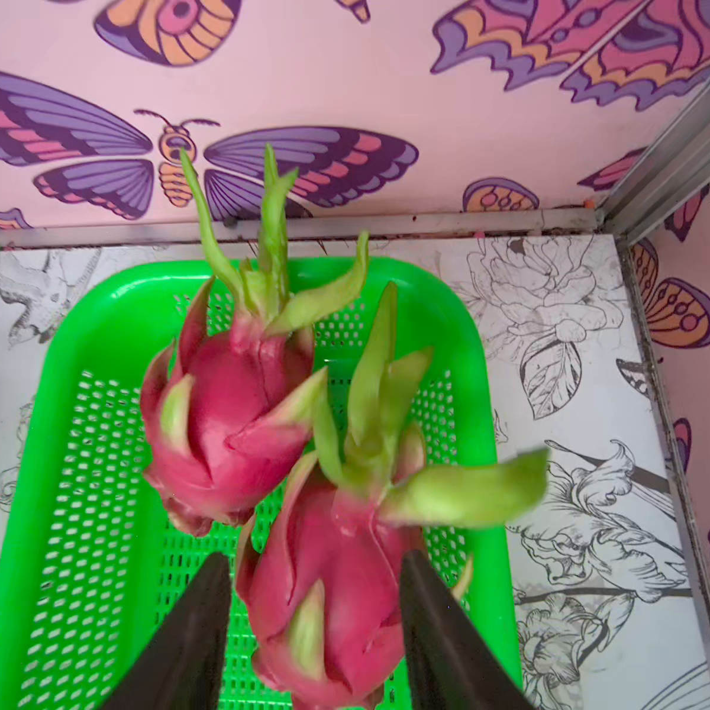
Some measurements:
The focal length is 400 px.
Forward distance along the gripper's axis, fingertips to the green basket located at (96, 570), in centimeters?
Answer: I'd say 10.8 cm.
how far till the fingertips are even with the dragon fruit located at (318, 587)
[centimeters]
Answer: 3.7 cm in the pointing direction.
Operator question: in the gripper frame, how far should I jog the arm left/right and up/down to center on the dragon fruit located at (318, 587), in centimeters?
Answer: The alignment correction needed for the dragon fruit located at (318, 587) in gripper coordinates is 0.1 cm to the right and 5.9 cm down.
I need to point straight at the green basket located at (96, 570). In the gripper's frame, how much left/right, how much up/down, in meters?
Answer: You'd move 0.142 m to the left and 0.148 m down.
